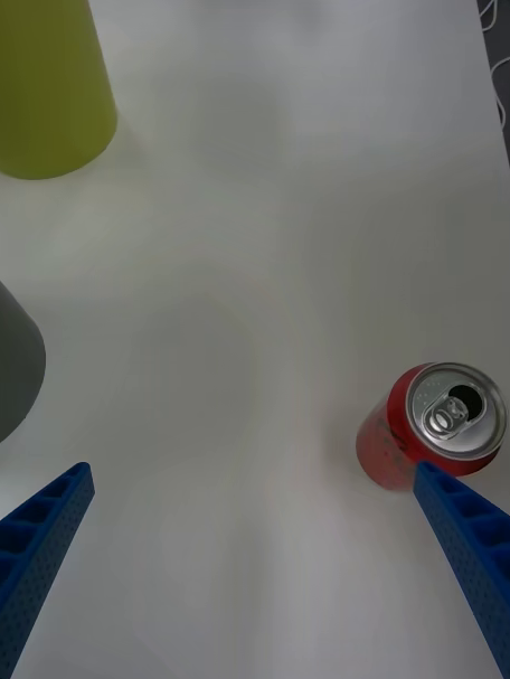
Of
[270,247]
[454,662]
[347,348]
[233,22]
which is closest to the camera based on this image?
[454,662]

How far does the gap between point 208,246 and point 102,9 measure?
432mm

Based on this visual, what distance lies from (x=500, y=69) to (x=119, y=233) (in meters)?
1.936

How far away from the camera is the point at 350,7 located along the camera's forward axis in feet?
1.944

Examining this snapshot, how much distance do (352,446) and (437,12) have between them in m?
0.587

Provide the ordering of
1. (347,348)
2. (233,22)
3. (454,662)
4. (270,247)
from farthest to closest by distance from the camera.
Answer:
(233,22)
(270,247)
(347,348)
(454,662)

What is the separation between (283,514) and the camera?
329 mm

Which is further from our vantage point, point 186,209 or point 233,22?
point 233,22

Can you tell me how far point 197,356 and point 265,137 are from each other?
10.76 inches

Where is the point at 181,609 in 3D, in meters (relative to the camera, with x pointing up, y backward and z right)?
(-0.191, -0.305, -0.052)

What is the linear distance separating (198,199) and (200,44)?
259 mm

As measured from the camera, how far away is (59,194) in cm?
47.1

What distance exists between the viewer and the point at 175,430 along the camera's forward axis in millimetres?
359

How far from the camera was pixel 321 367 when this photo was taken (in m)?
0.378

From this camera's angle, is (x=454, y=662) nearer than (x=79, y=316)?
Yes

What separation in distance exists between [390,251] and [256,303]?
142mm

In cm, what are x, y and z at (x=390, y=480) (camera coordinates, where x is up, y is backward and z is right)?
(-9.8, -30.1, 9.4)

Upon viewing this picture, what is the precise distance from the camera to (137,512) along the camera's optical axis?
333 mm

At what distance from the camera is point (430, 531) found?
1.052 feet

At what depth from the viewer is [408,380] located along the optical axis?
24.8 centimetres

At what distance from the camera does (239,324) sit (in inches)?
15.65

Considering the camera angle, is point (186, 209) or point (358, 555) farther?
point (186, 209)

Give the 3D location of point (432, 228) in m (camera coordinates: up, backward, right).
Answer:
(0.110, -0.436, 0.176)
